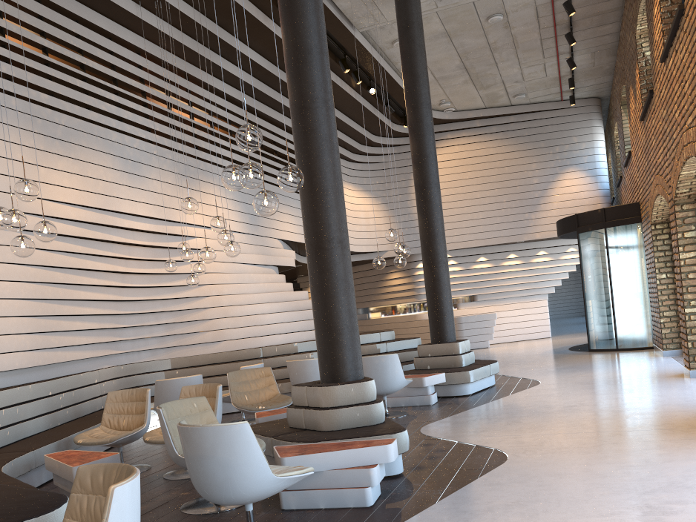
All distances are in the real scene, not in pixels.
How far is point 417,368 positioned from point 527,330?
1002 centimetres

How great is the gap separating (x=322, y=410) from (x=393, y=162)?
13299 mm

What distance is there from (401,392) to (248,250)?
4356 mm

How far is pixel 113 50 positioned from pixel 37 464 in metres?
5.62

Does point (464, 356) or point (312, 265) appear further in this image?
point (464, 356)

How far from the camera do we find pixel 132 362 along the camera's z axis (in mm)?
9506

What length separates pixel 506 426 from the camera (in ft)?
20.6

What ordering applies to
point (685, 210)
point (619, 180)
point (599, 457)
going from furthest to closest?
point (619, 180)
point (685, 210)
point (599, 457)

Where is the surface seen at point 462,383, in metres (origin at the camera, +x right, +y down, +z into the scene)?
(1.54, 1.64, 8.64)

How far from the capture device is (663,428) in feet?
17.9

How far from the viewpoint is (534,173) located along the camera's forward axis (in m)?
17.4

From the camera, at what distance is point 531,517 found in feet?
11.7

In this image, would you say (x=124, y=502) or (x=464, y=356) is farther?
(x=464, y=356)

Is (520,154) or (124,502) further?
(520,154)

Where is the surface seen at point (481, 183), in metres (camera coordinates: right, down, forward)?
(3.49, -2.01, 17.53)

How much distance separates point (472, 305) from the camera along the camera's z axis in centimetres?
1852

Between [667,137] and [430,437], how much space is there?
5026 mm

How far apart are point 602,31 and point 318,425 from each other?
11082mm

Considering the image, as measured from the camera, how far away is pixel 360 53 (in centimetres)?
1234

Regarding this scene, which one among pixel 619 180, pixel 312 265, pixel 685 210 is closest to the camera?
pixel 312 265

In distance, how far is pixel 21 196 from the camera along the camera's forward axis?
4.79m

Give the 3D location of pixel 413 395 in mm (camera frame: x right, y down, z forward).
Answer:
(852, 1742, 8348)

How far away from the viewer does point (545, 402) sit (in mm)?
7425
